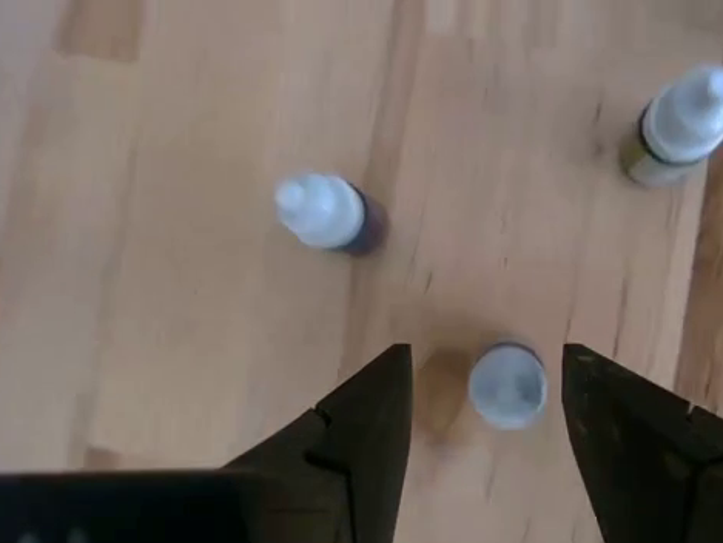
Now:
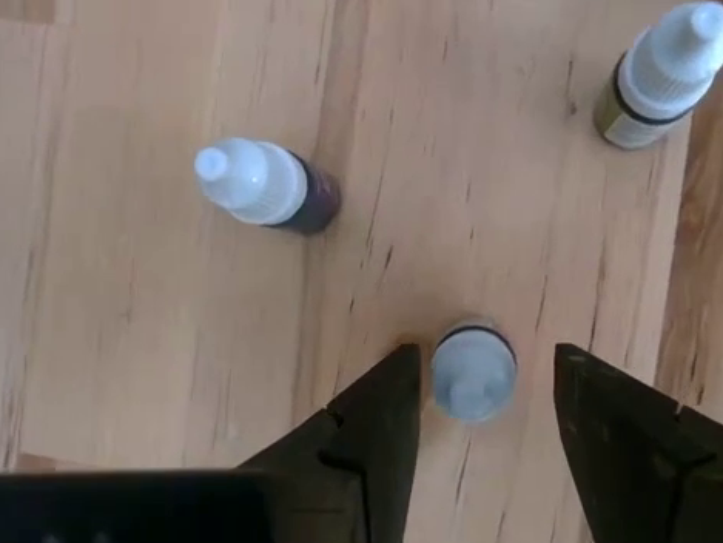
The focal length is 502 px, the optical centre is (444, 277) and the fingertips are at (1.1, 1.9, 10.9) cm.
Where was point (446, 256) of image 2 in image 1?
[481, 280]
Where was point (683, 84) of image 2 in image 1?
[701, 134]
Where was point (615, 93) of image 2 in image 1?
[640, 138]
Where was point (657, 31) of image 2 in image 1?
[678, 89]
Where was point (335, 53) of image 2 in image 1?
[386, 96]
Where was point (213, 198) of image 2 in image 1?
[287, 225]
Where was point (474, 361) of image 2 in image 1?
[508, 374]
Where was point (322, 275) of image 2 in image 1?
[369, 293]
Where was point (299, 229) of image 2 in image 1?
[349, 251]
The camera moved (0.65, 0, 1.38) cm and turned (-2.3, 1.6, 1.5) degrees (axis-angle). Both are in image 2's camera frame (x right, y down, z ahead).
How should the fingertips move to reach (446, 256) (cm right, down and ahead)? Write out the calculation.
In image 1: (481, 280)
Lens distortion: small
Without the rotation = (481, 280) rotated by (2.3, -1.6, -1.5) degrees = (467, 259)
Parallax in x = 467 - 446 = 21 px
Pixels from centre = 467 - 444 = 23 px
Depth = (focal length × move right - pixels from centre × move ahead) / parallax = (502 × 0.65 - 23 × 1.38) / 21 = (326.3 - 31.74) / 21 = 294.56 / 21 = 14.0 cm
Right of the camera = (x - centre x) × depth / focal length = (446 - 444) × 14.0 / 502 = 0.1 cm
Down from the camera = (y - centre y) × depth / focal length = (256 - 277) × 14.0 / 502 = -0.6 cm
From the fingertips = (right, down, depth) - fingertips = (0.1, -0.6, 14.0) - (1.1, 1.9, 10.9) = (-1.0, -2.5, 3.1) cm
Between the fingers? no
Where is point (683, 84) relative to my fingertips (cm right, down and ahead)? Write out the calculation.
In image 1: (701, 134)
Lens distortion: small
Without the rotation = (701, 134) rotated by (2.3, -1.6, -1.5) degrees = (683, 108)
Parallax in y = 108 - 84 = 24 px
Pixels from centre = 108 - 277 = -169 px
Depth = (focal length × move down - pixels from centre × move ahead) / parallax = (502 × 0 - (-169) × 1.38) / 24 = (0 - (-233.22)) / 24 = 233.22 / 24 = 9.7 cm
Right of the camera = (x - centre x) × depth / focal length = (683 - 444) × 9.7 / 502 = 4.6 cm
Down from the camera = (y - centre y) × depth / focal length = (84 - 277) × 9.7 / 502 = -3.7 cm
From the fingertips = (right, down, depth) - fingertips = (4.6, -3.7, 9.7) - (1.1, 1.9, 10.9) = (3.5, -5.6, -1.2) cm
Between the fingers? no
